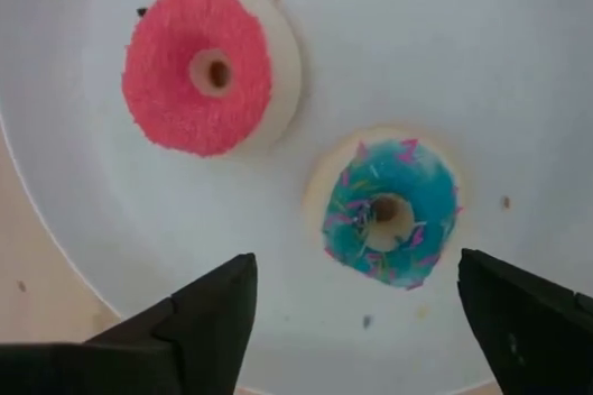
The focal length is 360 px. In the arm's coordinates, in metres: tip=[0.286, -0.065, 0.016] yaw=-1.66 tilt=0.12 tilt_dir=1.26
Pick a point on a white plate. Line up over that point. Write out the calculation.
White plate: pixel (534, 73)
Going straight down, the gripper lands at: (355, 249)
Offset right in the picture: about 0.046 m
Offset up in the picture: about 0.053 m
Picture right, in the arm's axes = (cos(yaw), sin(yaw)) = (cos(-1.66), sin(-1.66)) = (-0.089, -0.996)
Picture up, in the arm's axes = (-sin(yaw), cos(yaw)) = (0.996, -0.089)
Move = offset right * picture right + offset up * picture up = 0.046 * (-0.089, -0.996) + 0.053 * (0.996, -0.089) = (0.049, -0.051) m
Goal = tip + move = (0.286, -0.065) + (0.049, -0.051) = (0.335, -0.116) m
Distance to move = sqrt(0.049^2 + (-0.051)^2) = 0.071 m
Lined up before the move (within 0.02 m)? 0.071 >= 0.02, so no
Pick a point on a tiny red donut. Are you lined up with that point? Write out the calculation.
Tiny red donut: pixel (197, 25)
Going straight down, the gripper lands at: (355, 249)
Offset right in the picture: about -0.043 m
Offset up in the picture: about 0.065 m
Picture right, in the arm's axes = (cos(yaw), sin(yaw)) = (cos(-1.66), sin(-1.66)) = (-0.089, -0.996)
Picture up, in the arm's axes = (-sin(yaw), cos(yaw)) = (0.996, -0.089)
Move = offset right * picture right + offset up * picture up = -0.043 * (-0.089, -0.996) + 0.065 * (0.996, -0.089) = (0.069, 0.037) m
Goal = tip + move = (0.286, -0.065) + (0.069, 0.037) = (0.355, -0.028) m
Distance to move = sqrt(0.069^2 + 0.037^2) = 0.078 m
Lined up (within 0.02 m)? 0.078 >= 0.02, so no
